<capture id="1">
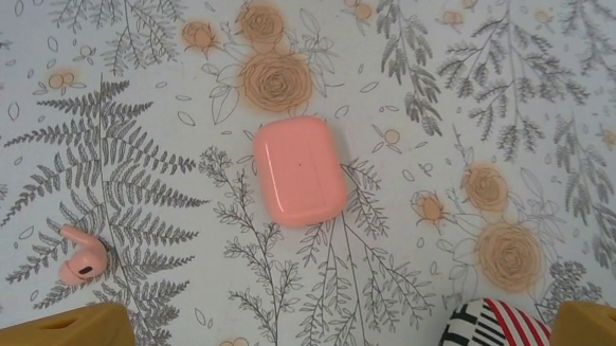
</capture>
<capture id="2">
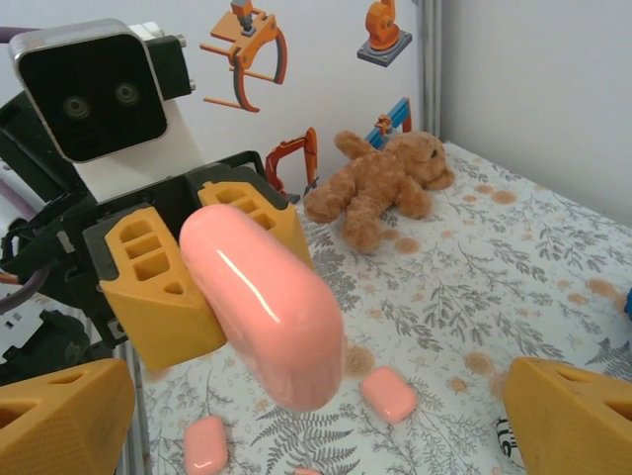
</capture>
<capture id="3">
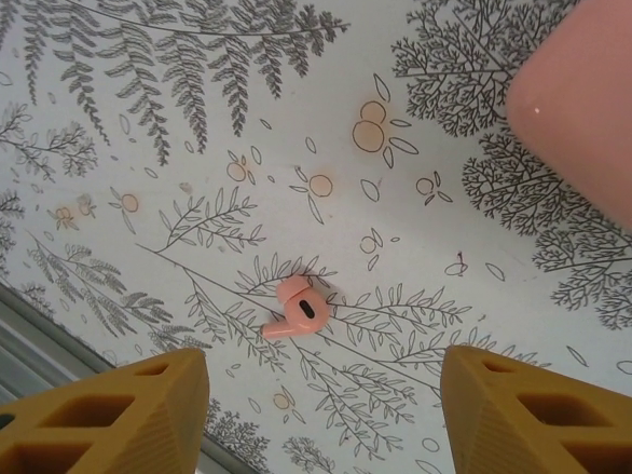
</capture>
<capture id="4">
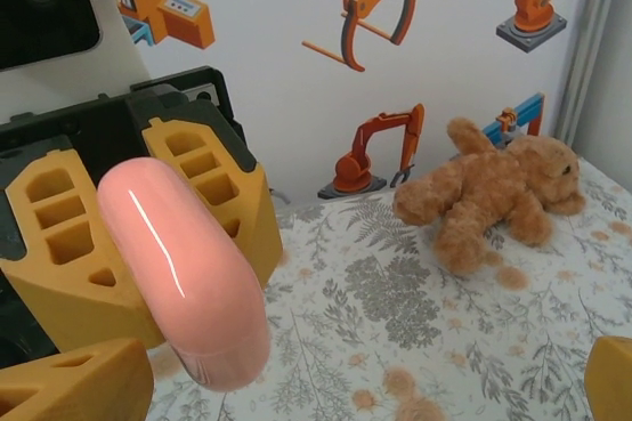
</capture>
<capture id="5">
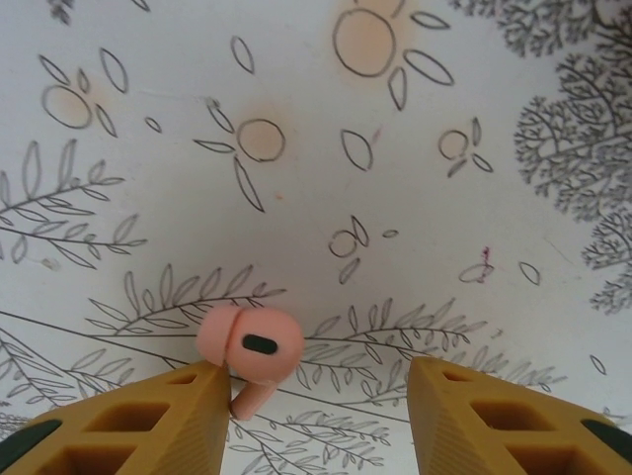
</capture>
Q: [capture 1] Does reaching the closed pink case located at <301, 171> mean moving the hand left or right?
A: Left
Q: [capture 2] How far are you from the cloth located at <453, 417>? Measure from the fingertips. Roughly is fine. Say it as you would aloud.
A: Fifteen inches
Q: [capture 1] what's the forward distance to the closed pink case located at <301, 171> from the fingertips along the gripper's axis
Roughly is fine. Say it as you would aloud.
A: Five inches
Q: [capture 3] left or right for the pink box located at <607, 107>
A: Right
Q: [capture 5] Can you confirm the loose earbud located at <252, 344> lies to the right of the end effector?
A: No
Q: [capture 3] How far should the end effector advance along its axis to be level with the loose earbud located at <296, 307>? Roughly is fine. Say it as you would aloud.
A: Two inches
